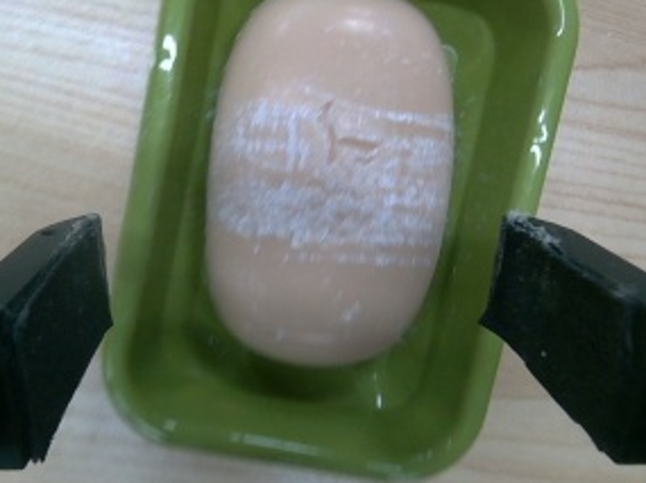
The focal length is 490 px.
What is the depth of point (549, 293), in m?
0.077
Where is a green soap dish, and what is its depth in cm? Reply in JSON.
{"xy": [377, 418], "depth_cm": 13.6}
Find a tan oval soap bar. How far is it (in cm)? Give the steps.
Location: (329, 162)
Endpoints: (212, 162), (446, 186)
Size in the image = sqrt((446 - 212)**2 + (186 - 162)**2) = 235 px
Real size ~ 5.3 cm
Depth = focal length * real size / size in the image = 490 * 5.3 / 235 = 11.1 cm
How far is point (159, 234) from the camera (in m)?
0.119
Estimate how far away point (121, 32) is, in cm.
13.9
